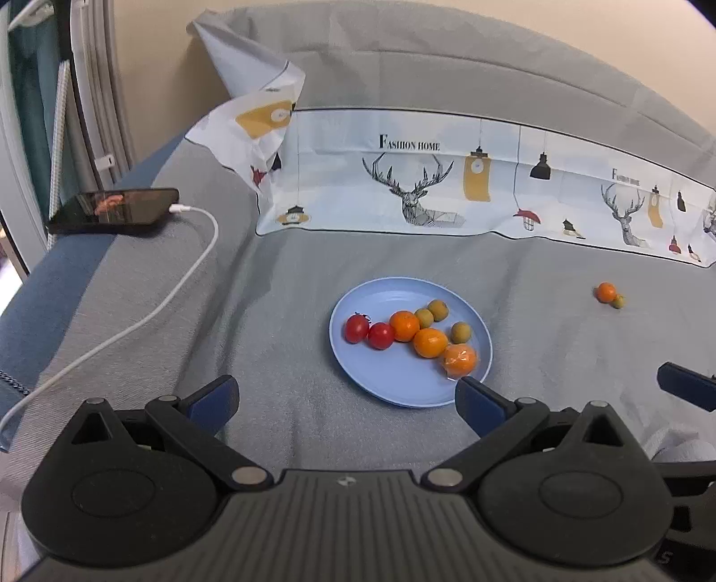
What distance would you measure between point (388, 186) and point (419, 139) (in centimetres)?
12.2

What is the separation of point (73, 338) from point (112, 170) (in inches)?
24.85

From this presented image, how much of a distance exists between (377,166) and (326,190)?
116mm

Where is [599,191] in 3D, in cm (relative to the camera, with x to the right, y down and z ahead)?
(64.3, -27.7, 64.3)

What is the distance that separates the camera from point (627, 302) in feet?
1.57

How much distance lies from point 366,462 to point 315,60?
0.67 metres

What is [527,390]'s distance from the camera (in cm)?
35.1

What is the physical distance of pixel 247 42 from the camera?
0.48m

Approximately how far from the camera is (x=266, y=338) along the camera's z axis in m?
0.39

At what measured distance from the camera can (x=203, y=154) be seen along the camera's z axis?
16.30 inches

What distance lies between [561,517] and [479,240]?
22.89 inches

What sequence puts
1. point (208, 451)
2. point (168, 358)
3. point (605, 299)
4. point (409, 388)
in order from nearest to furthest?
point (208, 451)
point (168, 358)
point (409, 388)
point (605, 299)

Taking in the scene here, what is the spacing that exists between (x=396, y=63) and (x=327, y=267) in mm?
436

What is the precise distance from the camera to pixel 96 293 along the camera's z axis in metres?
0.22

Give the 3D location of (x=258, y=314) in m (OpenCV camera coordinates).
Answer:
(-0.116, 0.020, 0.414)

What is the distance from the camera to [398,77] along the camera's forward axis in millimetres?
547

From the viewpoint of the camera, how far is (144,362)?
213 millimetres

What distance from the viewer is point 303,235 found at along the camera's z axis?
55.1 centimetres

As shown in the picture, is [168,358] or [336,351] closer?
[168,358]

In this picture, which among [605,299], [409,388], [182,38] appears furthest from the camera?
[182,38]

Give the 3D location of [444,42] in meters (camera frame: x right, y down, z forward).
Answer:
(0.192, -0.517, 0.503)

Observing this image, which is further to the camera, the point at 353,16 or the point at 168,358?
the point at 353,16

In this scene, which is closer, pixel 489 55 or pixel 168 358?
pixel 168 358
